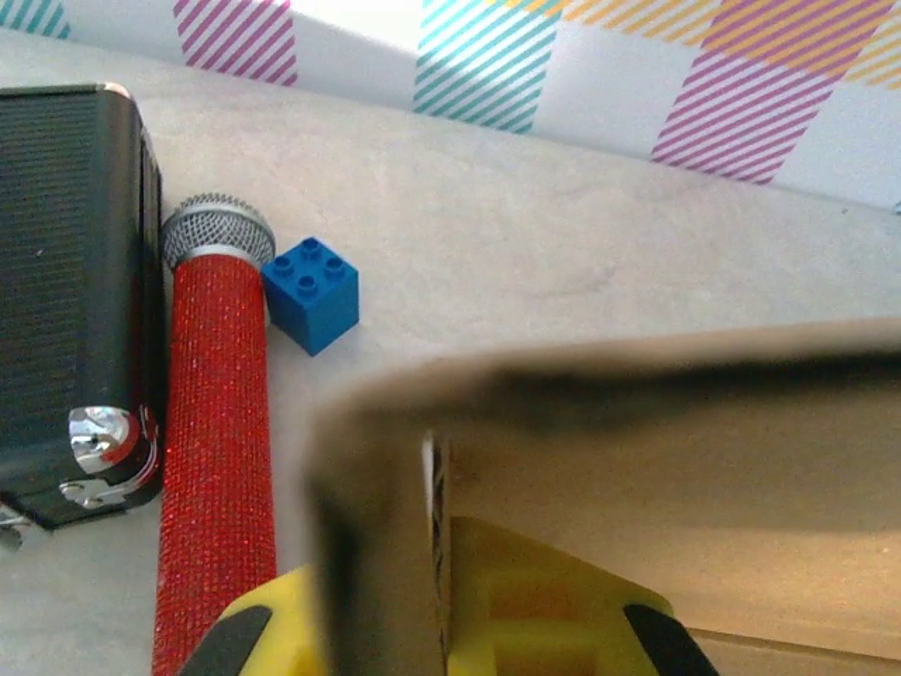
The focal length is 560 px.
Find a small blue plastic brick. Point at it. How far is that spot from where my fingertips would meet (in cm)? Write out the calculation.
Where the fingertips would meet: pixel (447, 549), depth ≈ 9.3 cm
Small blue plastic brick: pixel (311, 293), depth ≈ 24.0 cm
Forward = object depth - fingertip depth = 24.0 - 9.3 = 14.7 cm
Right of the fingertips ≈ -5.7 cm
Down from the fingertips ≈ -5.5 cm
Distance = √(forward² + right² + down²) = √(14.7² + (-5.7)² + (-5.5)²) = 16.7 cm
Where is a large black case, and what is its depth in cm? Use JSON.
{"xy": [64, 282], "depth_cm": 19.6}
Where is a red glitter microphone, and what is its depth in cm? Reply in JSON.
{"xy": [214, 465], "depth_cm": 19.2}
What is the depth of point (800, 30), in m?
0.32
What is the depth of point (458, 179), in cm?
35.8
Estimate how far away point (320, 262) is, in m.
0.25
